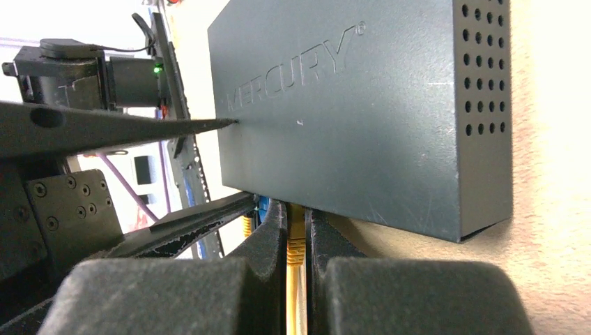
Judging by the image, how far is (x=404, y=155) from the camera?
0.075 meters

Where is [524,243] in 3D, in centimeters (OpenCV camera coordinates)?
(5.7, 1.8, 7.6)

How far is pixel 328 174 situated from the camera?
101mm

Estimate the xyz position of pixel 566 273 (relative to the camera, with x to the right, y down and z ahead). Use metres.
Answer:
(0.062, 0.024, 0.069)

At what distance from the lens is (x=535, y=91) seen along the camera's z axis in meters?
0.070

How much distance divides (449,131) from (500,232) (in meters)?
0.036

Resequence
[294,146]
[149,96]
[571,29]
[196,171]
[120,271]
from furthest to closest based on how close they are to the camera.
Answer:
[149,96], [196,171], [294,146], [571,29], [120,271]

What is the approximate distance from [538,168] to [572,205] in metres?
0.010

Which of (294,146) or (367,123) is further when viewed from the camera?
(294,146)

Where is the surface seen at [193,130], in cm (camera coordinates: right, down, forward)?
(-5.0, -1.9, 14.1)

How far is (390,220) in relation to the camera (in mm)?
81

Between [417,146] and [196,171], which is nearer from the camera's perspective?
[417,146]

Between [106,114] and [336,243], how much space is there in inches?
3.97

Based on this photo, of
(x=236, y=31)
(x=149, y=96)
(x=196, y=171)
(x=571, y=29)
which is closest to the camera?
(x=571, y=29)

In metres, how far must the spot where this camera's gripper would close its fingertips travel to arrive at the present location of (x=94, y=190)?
0.105

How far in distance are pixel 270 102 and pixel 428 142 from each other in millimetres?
76

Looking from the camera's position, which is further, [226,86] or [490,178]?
[226,86]

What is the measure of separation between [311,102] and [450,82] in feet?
0.165

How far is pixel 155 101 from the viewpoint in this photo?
1.286ft

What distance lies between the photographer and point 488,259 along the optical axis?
0.084 meters

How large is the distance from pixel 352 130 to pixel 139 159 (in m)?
0.678

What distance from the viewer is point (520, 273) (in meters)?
0.077

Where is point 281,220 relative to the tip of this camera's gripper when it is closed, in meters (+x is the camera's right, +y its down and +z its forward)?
(-0.005, -0.009, -0.039)

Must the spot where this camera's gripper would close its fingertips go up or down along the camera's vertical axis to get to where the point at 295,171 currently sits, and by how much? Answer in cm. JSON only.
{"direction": "up", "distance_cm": 2.6}

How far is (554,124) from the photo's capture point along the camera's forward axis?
0.223 feet

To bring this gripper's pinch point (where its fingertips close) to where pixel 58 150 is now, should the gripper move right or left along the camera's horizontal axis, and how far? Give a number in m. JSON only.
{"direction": "left", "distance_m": 0.083}

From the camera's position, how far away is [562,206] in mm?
68
